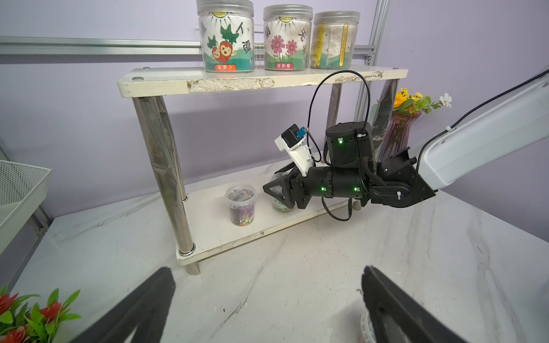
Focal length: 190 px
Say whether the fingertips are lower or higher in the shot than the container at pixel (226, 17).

Lower.

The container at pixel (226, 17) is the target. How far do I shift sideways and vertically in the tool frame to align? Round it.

6 cm left / 14 cm up.

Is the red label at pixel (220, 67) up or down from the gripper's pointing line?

Up.

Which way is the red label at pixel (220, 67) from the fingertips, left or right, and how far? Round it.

7 cm left.

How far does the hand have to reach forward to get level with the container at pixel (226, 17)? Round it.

26 cm.

